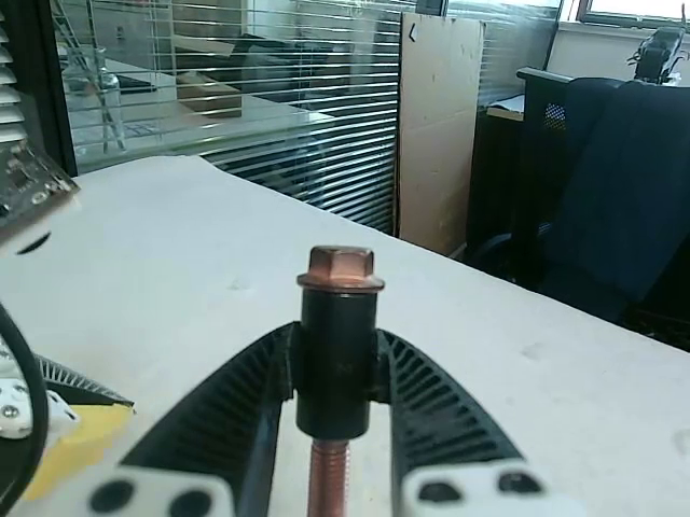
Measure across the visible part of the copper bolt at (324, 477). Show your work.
Actual size ≈ 1.0 cm
Edge pixels: (309, 477), (347, 479)
Size in pixels = √((347 − 309)² + (479 − 477)²) = 38 px
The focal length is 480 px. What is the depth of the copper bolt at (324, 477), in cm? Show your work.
Distance = focal length × actual size / size in pixels = 480 × 1.0 / 38 = 12.6 cm
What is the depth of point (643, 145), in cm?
56.7
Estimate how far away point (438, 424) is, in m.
0.09
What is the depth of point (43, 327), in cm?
39.3
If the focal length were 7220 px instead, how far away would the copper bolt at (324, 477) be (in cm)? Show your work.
Distance = focal length × actual size / size in pixels = 7220 × 1.0 / 38 = 190.0 cm
